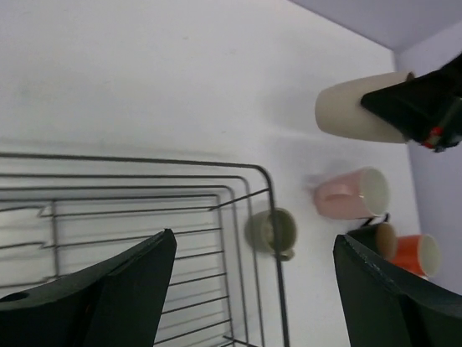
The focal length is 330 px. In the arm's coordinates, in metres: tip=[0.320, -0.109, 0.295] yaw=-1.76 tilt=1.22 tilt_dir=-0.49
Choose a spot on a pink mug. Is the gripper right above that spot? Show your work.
Pink mug: pixel (356, 194)
Spot straight below the gripper: (105, 260)
Error right in the picture ≈ 0.320 m
Error up in the picture ≈ 0.110 m
Picture right, in the arm's axes = (cos(yaw), sin(yaw)) = (cos(-1.76), sin(-1.76)) = (-0.188, -0.982)
Picture up, in the arm's axes = (-sin(yaw), cos(yaw)) = (0.982, -0.188)
Move = error right × picture right + error up × picture up = 0.320 × (-0.188, -0.982) + 0.110 × (0.982, -0.188) = (0.048, -0.335) m
Target = tip + move = (0.320, -0.109) + (0.048, -0.335) = (0.368, -0.444) m
Distance to move = √(0.048² + (-0.335)²) = 0.338 m
Lined up (within 0.02 m)? 0.338 ≥ 0.02, so no
